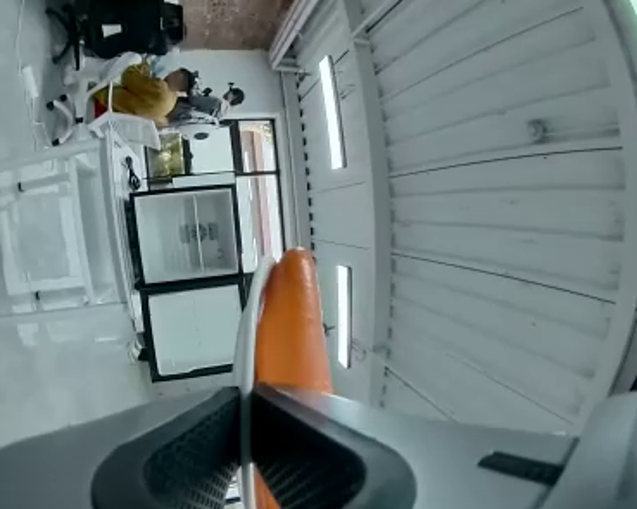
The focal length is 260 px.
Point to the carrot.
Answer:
[290, 323]

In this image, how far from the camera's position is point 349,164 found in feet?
10.028

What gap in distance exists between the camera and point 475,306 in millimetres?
1908

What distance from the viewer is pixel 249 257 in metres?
4.197

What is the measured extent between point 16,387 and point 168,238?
1.170 metres

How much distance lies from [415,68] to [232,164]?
2.893 m

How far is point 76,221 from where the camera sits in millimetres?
775

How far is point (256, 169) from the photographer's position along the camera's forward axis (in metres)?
4.019

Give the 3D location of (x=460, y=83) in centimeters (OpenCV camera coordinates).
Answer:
(107.7, -119.1, 168.2)

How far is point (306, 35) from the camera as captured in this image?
10.474ft

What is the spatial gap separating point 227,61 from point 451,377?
4891 mm

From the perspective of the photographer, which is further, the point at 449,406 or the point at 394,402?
the point at 394,402

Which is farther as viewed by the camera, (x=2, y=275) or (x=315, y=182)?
(x=315, y=182)

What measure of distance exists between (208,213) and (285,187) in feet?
10.007

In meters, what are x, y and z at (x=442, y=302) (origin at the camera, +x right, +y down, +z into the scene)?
(1.043, 0.390, 2.180)

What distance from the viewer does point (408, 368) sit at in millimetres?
2563

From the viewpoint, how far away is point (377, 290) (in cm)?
262.2

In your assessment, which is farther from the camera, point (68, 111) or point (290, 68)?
point (290, 68)
